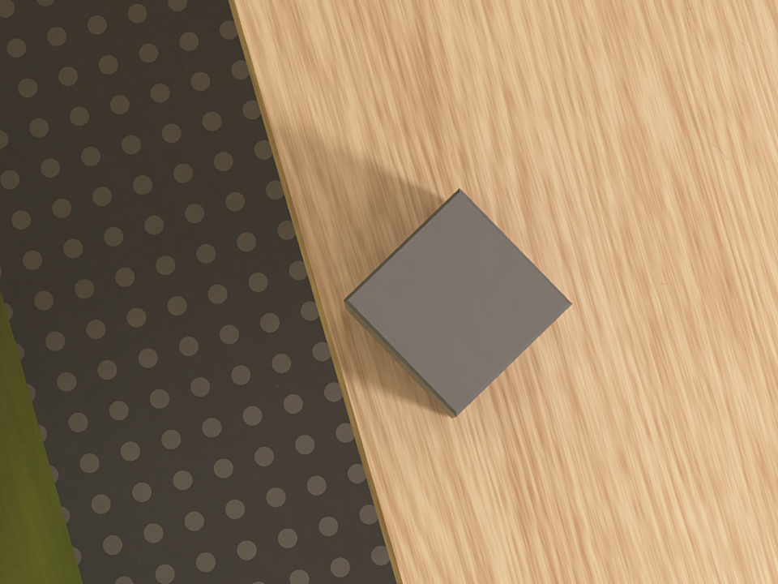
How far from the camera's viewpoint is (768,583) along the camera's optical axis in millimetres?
766

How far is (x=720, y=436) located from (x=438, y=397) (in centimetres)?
10.9

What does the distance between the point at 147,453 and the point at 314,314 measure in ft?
0.46

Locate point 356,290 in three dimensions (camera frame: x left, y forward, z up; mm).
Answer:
(10, 721, 0)

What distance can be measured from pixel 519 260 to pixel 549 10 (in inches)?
4.08

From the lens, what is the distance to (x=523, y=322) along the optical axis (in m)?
0.72

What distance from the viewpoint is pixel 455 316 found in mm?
721

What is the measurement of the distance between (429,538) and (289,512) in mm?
723

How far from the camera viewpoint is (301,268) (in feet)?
4.90

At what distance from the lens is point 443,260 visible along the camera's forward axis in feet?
2.37

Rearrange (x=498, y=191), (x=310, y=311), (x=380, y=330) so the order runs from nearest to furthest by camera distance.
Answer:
(x=380, y=330)
(x=498, y=191)
(x=310, y=311)

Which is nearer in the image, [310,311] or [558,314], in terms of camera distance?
[558,314]

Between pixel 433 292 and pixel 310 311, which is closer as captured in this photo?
pixel 433 292

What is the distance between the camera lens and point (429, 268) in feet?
2.37

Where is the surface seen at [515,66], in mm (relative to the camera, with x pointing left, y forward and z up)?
(-43, 778, 76)

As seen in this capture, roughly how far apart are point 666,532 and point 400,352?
11.8cm

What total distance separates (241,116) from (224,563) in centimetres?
29.0

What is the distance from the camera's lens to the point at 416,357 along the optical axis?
0.72 m

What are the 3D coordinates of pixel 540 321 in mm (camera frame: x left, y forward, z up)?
(-48, 721, -9)

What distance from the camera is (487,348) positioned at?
72.0 centimetres

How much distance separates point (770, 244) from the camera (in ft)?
2.54

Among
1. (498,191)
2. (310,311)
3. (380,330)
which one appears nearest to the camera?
(380,330)
